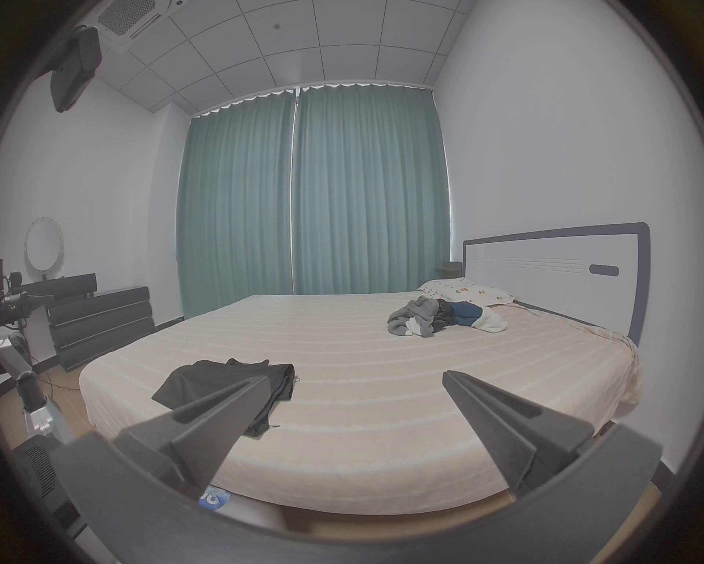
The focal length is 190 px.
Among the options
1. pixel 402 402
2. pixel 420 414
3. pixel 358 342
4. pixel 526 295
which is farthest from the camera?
pixel 526 295

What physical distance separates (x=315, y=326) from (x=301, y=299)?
71.1 centimetres

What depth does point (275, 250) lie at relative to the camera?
1.91 metres

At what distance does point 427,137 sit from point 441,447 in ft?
8.39

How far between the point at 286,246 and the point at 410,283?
4.494 ft

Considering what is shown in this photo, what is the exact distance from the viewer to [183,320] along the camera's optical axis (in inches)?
77.99

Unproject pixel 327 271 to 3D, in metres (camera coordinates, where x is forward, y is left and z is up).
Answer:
(1.942, 0.240, 0.112)

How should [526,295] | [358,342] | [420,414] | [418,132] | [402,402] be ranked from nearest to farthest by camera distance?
[420,414] < [402,402] < [358,342] < [526,295] < [418,132]

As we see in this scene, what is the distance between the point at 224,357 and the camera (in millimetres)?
525

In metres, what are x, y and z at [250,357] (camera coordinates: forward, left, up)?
(0.541, 0.324, -0.240)

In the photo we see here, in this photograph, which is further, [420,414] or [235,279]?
[235,279]

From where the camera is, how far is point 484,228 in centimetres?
131.6

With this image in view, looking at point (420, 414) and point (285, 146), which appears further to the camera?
point (285, 146)

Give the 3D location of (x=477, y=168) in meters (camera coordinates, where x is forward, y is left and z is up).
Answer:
(1.283, -1.066, 0.958)

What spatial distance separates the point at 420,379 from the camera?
42.8 cm

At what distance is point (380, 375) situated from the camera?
1.519ft

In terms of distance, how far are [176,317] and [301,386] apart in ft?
8.51

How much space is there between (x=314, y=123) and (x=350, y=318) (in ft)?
7.10

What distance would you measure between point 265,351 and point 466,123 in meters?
2.27

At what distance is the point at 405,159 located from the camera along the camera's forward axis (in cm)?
179.9

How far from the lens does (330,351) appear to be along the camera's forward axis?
603 mm

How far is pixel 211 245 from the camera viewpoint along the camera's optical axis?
6.250ft
